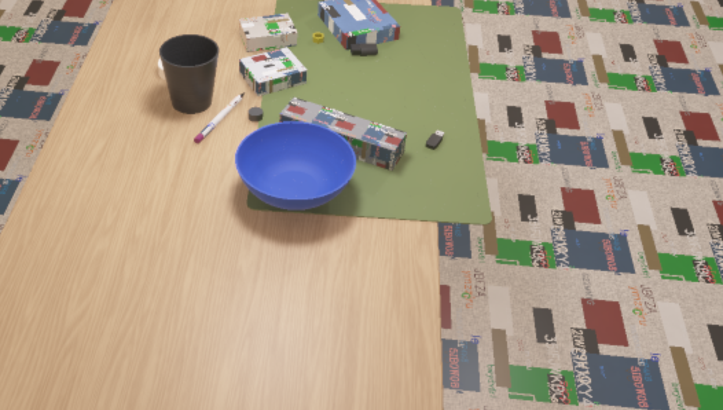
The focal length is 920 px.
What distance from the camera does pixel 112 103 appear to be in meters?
1.415

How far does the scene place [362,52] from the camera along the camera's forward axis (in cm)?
154.8

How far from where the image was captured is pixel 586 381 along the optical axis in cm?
187.9

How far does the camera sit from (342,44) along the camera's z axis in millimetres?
1572

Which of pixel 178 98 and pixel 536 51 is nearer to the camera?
pixel 178 98

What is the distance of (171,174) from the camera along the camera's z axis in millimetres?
1305

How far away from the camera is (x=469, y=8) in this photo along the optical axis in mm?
2901

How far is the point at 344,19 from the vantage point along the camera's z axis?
1.586 m

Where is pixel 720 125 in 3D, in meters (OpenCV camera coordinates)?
(0.948, -0.212, 2.540)

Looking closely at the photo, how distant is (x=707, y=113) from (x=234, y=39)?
60.00 inches

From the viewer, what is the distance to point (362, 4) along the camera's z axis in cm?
162.7

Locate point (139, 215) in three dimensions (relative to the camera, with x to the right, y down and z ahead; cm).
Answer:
(-30.2, 1.5, 123.9)

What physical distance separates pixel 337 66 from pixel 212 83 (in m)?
0.237

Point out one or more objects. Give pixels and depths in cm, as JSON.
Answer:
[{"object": "box", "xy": [358, 19], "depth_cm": 158.9}, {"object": "bowl", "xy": [294, 164], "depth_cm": 132.9}]

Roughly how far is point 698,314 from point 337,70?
3.323ft

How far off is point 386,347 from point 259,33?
2.148 ft
